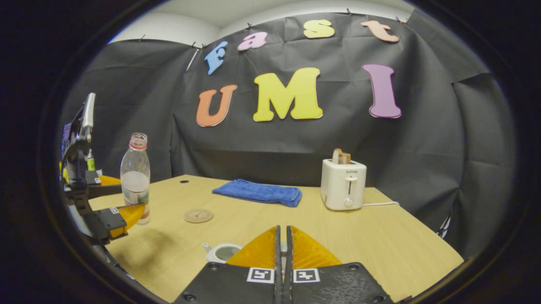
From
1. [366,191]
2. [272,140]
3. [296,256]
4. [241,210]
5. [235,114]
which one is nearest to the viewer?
[296,256]

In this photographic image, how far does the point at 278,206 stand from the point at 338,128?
17.31 inches

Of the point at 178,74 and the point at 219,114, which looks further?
the point at 178,74

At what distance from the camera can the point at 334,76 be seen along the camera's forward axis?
60.7cm

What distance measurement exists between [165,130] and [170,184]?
0.554 m

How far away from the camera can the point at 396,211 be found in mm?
336

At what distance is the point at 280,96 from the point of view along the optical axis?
2.432 ft

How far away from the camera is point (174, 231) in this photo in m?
0.281

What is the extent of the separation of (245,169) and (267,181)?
0.144m

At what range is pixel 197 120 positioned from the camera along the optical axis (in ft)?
3.176

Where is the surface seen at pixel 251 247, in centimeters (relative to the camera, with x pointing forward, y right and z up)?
(9.5, -1.7, -8.1)

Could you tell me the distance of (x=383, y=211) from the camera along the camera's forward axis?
1.167 ft

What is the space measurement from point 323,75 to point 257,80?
381mm

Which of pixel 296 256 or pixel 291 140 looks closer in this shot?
pixel 296 256

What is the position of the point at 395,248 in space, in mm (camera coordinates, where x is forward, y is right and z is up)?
(173, 253, -227)

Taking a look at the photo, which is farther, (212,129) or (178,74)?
(178,74)

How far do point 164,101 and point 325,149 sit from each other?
123.5cm

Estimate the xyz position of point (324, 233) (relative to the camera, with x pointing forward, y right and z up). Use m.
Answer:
(0.304, 0.127, -0.224)

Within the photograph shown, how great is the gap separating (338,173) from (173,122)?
1.200 metres

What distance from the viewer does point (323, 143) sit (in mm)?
646

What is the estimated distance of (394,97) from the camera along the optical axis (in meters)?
0.456

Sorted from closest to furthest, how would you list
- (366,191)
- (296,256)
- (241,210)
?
(296,256)
(241,210)
(366,191)

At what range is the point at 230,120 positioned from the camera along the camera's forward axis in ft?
2.826
